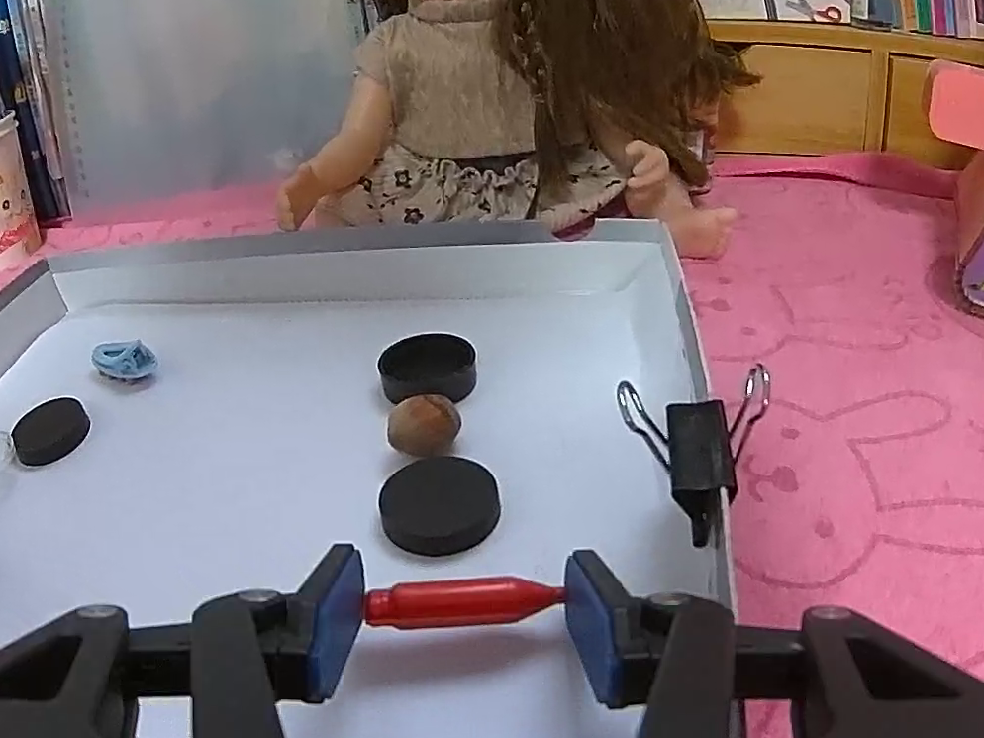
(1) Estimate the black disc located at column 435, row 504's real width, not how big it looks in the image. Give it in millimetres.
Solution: It measures about 33 mm.
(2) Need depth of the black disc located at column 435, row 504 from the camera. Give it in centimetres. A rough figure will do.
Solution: It's roughly 20 cm from the lens.
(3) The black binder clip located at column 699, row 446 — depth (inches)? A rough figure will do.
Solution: I'd estimate 7 in.
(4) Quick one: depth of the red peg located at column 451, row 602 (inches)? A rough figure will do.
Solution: It's roughly 6 in from the lens.
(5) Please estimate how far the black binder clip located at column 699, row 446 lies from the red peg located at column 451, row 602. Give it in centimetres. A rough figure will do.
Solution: Looks like 7 cm.
